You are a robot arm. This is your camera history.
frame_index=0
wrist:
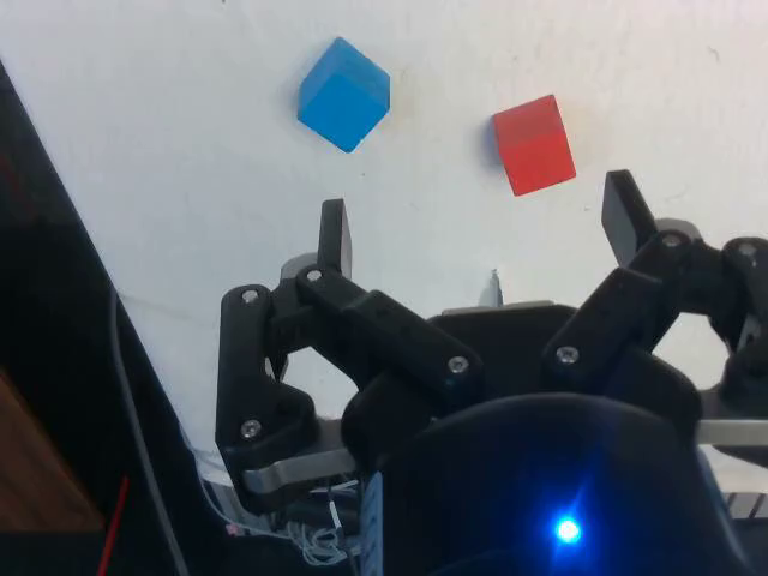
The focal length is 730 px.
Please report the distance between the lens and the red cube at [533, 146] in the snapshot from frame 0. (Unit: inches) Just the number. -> 21.5
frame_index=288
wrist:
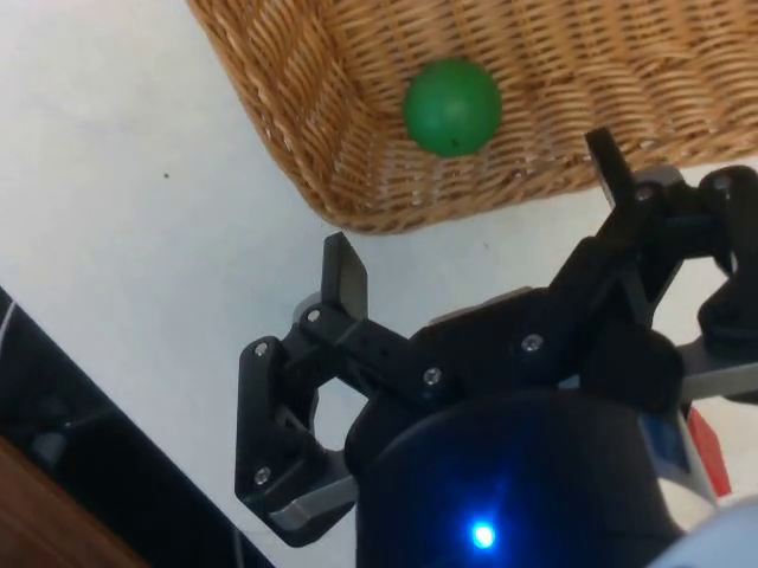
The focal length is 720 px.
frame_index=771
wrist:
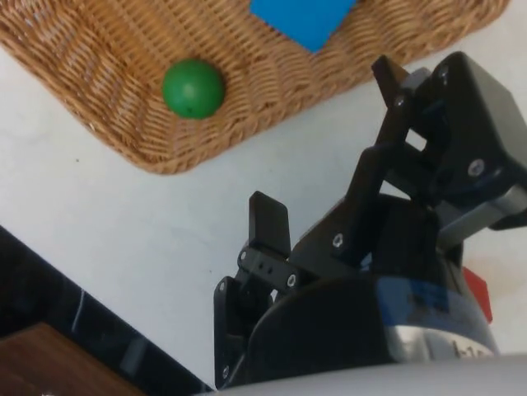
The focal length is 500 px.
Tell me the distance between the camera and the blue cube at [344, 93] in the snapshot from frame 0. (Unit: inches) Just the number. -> 20.3
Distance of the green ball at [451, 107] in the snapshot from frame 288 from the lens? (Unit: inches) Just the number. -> 12.1
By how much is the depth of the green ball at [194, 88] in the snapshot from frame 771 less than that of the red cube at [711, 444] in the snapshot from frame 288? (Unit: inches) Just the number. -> 5.8
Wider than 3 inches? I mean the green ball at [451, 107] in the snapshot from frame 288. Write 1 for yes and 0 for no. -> 0
